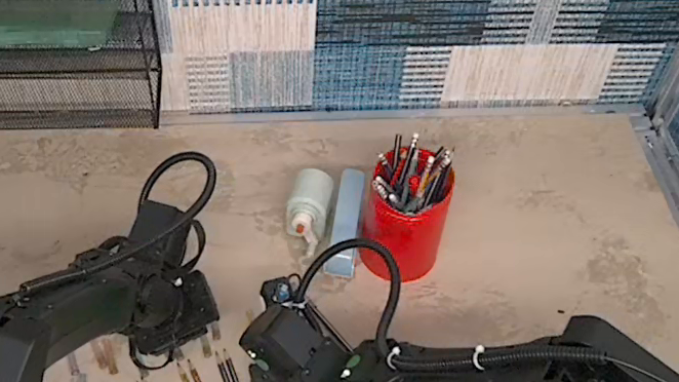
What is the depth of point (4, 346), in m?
0.516
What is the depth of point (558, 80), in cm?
123.7
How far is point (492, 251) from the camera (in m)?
1.065
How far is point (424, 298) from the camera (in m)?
1.029
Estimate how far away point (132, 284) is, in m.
0.711
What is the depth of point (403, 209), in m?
0.948
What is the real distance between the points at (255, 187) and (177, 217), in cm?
32.7
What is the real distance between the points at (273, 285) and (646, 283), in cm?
52.7
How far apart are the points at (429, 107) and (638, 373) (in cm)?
81.2
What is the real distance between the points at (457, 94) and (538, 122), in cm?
13.3
